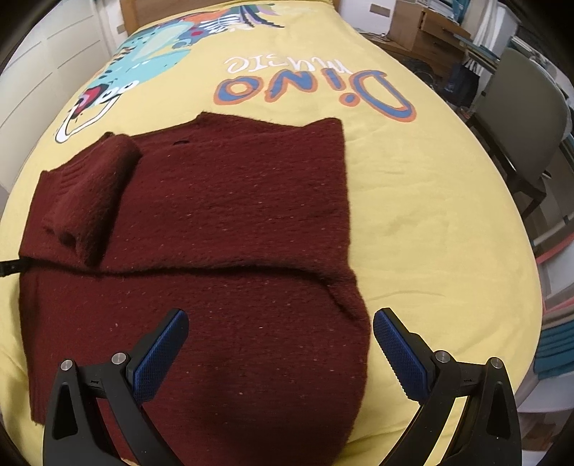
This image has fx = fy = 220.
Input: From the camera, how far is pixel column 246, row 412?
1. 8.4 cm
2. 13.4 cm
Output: 2.
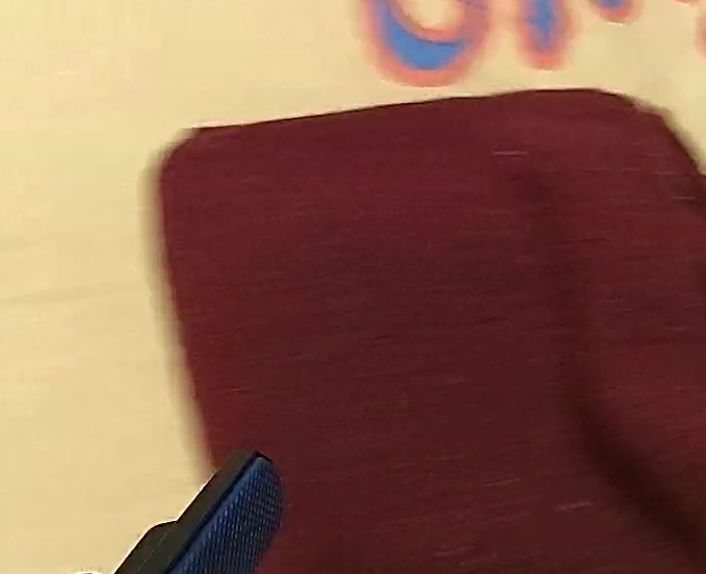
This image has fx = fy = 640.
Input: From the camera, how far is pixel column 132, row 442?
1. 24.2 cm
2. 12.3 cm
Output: 1.
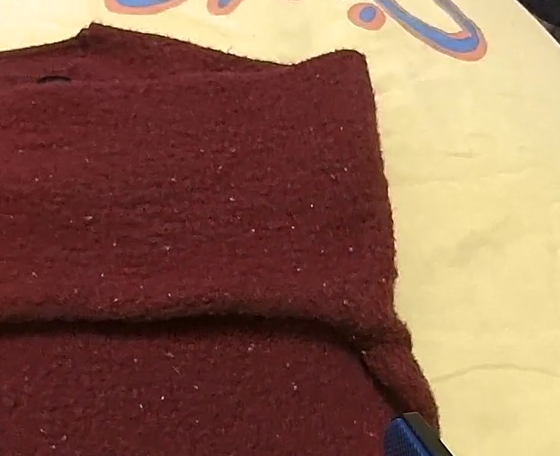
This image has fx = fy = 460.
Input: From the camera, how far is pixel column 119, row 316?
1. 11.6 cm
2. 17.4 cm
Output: 2.
